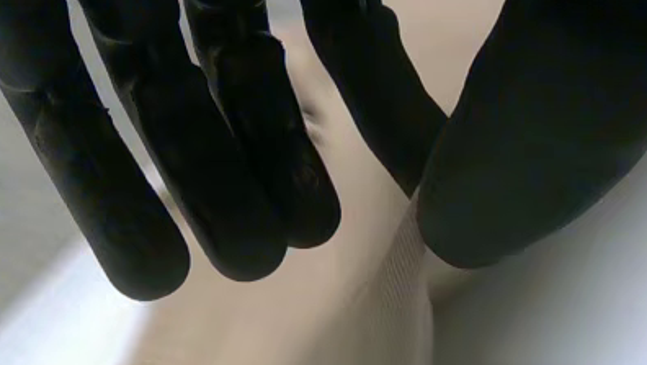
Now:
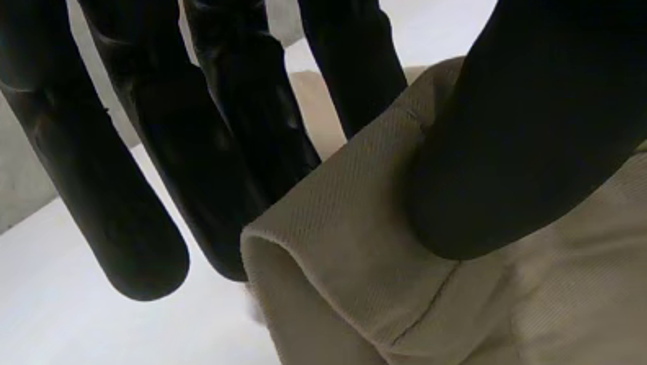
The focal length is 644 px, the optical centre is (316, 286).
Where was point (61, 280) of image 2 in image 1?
[100, 296]
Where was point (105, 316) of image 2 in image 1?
[136, 319]
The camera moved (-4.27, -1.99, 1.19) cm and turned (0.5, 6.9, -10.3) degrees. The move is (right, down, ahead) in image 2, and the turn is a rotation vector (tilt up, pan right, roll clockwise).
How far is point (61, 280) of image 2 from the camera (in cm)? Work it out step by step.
In image 1: (100, 296)
Lens distortion: small
With the camera's turn undone = (100, 296) rotated by (-0.5, -6.9, 10.3) degrees = (11, 254)
Shift in x = 11 - 61 = -50 px
Pixels from centre = 11 - 316 = -305 px
Depth = (focal length · move right - pixels from centre · move ahead) / shift = (644 · (-4.27) - (-305) · 1.19) / (-50) = (-2749.88 - (-362.95)) / (-50) = -2386.93 / (-50) = 47.7 cm
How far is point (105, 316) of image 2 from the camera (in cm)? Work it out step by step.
In image 1: (136, 319)
Lens distortion: small
With the camera's turn undone = (136, 319) rotated by (-0.5, -6.9, 10.3) degrees = (46, 285)
Shift in x = 46 - 105 = -59 px
Pixels from centre = 46 - 316 = -270 px
Depth = (focal length · move right - pixels from centre · move ahead) / shift = (644 · (-4.27) - (-270) · 1.19) / (-59) = (-2749.88 - (-321.3)) / (-59) = -2428.58 / (-59) = 41.2 cm
